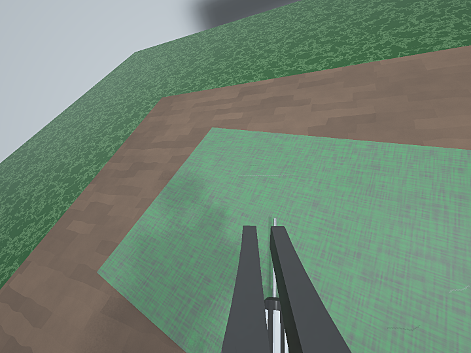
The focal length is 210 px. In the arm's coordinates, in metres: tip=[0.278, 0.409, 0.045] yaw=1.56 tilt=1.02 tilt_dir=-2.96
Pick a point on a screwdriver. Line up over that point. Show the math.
Screwdriver: at (275, 319)
Going straight down, the gripper lands at: (292, 291)
Gap right in the picture ≈ -0.014 m
Gap up in the picture ≈ -0.025 m
Picture right, in the arm's axes = (cos(yaw), sin(yaw)) = (cos(1.56), sin(1.56)) = (0.011, 1.000)
Picture up, in the arm's axes = (-sin(yaw), cos(yaw)) = (-1.000, 0.011)
Move = gap right * picture right + gap up * picture up = -0.014 * (0.011, 1.000) + (-0.025) * (-1.000, 0.011) = (0.025, -0.014) m
Goal = tip + move = (0.278, 0.409) + (0.025, -0.014) = (0.303, 0.395) m
Distance to move = sqrt(0.025^2 + (-0.014)^2) = 0.029 m
Lined up already (within 0.02 m)? 0.029 >= 0.02, so no
